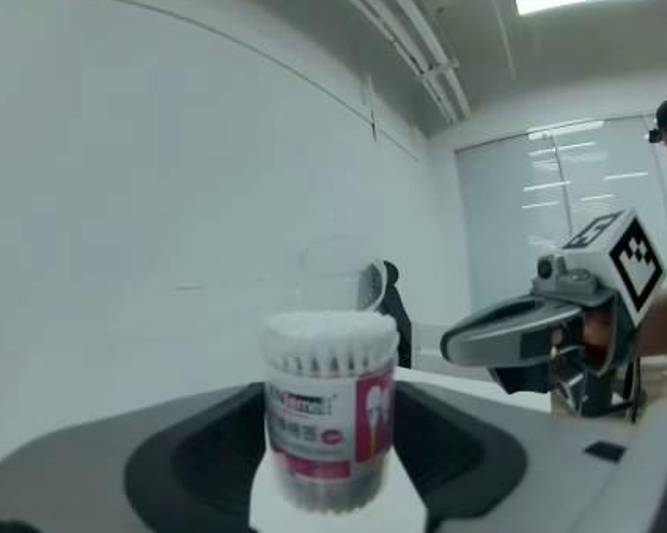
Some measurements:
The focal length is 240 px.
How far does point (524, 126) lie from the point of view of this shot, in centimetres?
approx. 189.8cm
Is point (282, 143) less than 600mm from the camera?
no
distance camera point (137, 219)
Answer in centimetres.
approx. 55.0cm
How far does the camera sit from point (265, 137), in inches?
approx. 35.1in
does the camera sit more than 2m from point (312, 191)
no
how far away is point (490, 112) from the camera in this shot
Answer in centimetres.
approx. 210.0cm
